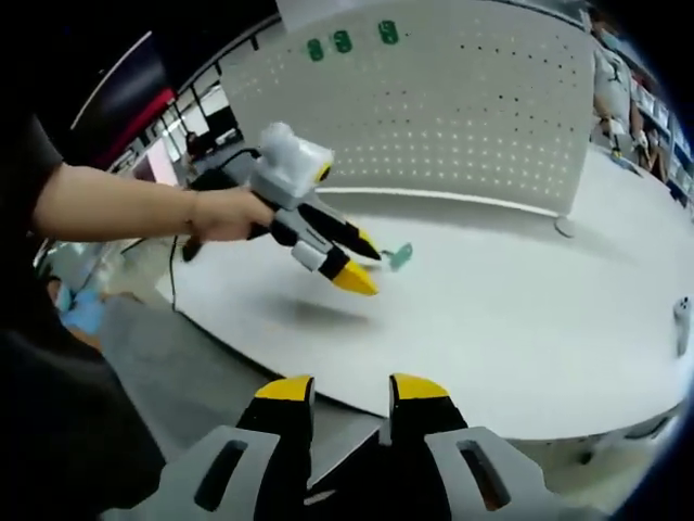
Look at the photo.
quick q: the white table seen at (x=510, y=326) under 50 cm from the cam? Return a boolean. true
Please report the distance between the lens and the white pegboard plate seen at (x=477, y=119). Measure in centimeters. 26.0
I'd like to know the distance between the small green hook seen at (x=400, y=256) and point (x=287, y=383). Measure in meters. 0.253
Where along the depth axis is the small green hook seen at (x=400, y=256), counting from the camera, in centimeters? 31.3
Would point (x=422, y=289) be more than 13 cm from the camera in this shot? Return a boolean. true
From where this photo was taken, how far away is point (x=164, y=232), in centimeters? 19.1
